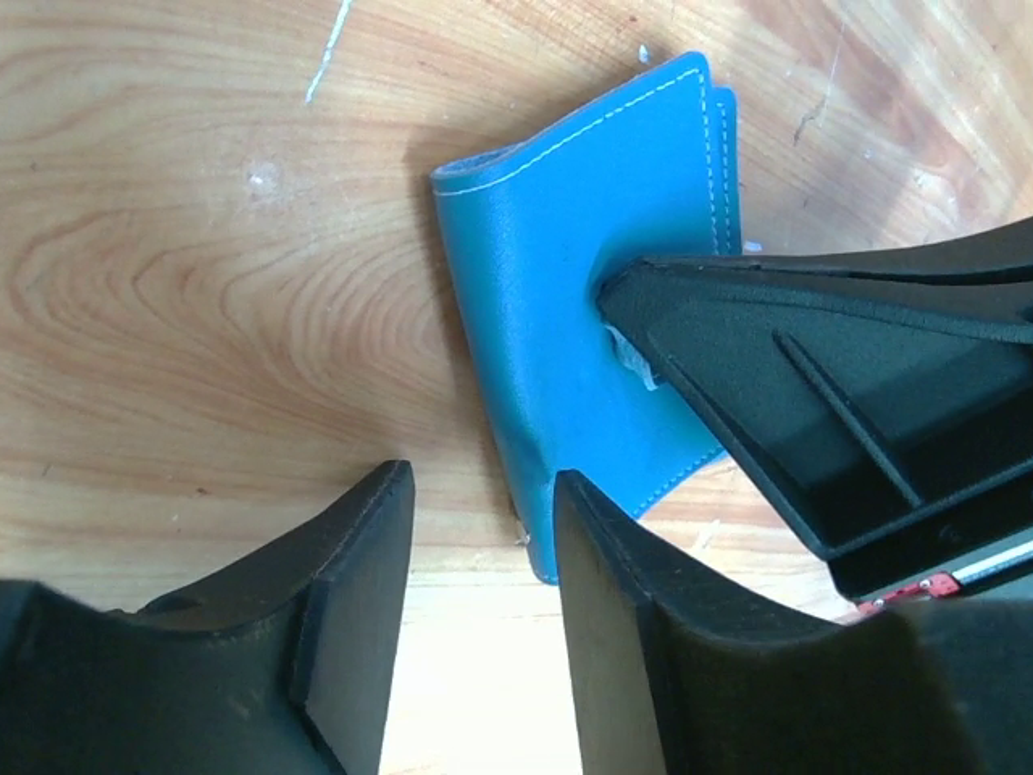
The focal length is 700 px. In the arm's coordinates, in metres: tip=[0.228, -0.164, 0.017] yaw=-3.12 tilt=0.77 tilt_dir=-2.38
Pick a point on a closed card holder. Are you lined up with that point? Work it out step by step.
Closed card holder: pixel (583, 322)
Spot straight below the gripper: (439, 459)
Offset right in the picture ≈ 0.028 m
Offset up in the picture ≈ 0.031 m
Picture right, in the arm's axes = (cos(yaw), sin(yaw)) = (cos(-3.12), sin(-3.12)) = (-1.000, -0.022)
Picture up, in the arm's axes = (-sin(yaw), cos(yaw)) = (0.022, -1.000)
Move = offset right * picture right + offset up * picture up = 0.028 * (-1.000, -0.022) + 0.031 * (0.022, -1.000) = (-0.027, -0.032) m
Goal = tip + move = (0.228, -0.164) + (-0.027, -0.032) = (0.201, -0.196) m
Distance to move = sqrt((-0.027)^2 + (-0.032)^2) = 0.042 m
Lined up (within 0.02 m)? 0.042 >= 0.02, so no
